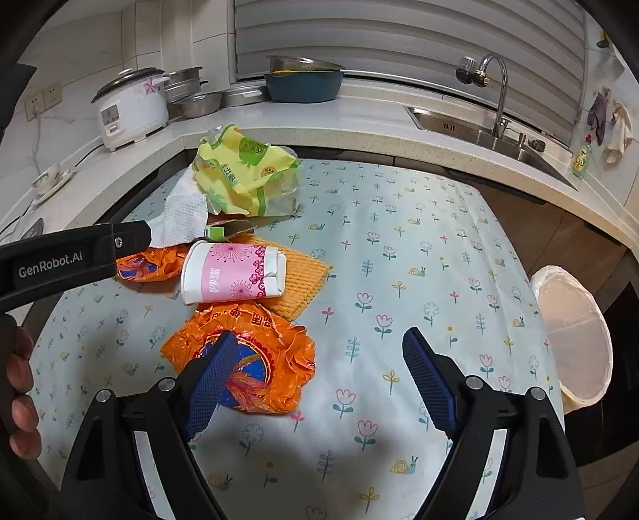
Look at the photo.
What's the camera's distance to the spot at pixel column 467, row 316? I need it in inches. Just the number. 9
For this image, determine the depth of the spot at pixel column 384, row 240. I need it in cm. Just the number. 30
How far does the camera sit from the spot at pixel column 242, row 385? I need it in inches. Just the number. 6
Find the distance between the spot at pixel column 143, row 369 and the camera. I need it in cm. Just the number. 18
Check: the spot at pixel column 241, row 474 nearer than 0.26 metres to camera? Yes.
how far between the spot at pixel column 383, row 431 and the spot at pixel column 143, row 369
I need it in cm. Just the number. 22
